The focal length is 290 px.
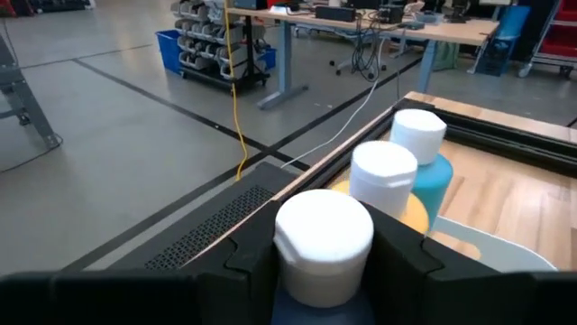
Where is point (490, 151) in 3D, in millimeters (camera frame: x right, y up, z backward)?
(305, 21, -441)

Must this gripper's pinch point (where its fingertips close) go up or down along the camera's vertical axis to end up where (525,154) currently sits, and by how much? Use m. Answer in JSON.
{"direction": "up", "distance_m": 0.034}

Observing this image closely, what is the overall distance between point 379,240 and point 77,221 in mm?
1783

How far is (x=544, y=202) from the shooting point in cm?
35.0

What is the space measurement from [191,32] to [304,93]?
125.4cm

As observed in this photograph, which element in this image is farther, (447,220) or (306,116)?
(306,116)

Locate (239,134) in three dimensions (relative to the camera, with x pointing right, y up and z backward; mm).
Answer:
(-392, 237, -2224)

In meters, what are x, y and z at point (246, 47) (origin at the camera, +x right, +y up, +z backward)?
(-0.419, 1.114, -2.757)

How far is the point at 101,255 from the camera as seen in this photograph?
129.0cm

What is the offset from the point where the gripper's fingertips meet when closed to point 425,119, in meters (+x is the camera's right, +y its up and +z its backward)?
(0.062, 0.043, -0.046)

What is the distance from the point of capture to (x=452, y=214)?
1.090 ft

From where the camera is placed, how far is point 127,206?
5.114ft

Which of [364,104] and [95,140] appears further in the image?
[364,104]

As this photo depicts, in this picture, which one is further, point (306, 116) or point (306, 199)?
point (306, 116)

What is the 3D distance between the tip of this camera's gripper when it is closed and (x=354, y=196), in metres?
0.02

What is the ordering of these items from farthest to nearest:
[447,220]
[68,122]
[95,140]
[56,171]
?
[68,122] → [95,140] → [56,171] → [447,220]

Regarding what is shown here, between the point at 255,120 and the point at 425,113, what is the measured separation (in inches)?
91.32

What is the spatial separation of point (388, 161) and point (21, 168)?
7.960 ft

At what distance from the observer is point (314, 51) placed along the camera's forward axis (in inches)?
166.93

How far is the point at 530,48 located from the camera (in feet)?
10.91

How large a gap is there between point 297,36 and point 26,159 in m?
4.09

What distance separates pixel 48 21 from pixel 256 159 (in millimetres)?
5737

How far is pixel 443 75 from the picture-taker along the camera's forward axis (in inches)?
132.64

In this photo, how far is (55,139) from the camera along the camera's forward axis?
2.05 meters

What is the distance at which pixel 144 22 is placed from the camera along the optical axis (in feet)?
16.84

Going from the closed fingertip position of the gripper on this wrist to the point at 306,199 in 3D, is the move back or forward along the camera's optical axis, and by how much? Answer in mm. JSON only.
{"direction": "back", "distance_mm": 22}

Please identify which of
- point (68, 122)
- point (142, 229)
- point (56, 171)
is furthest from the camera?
point (68, 122)
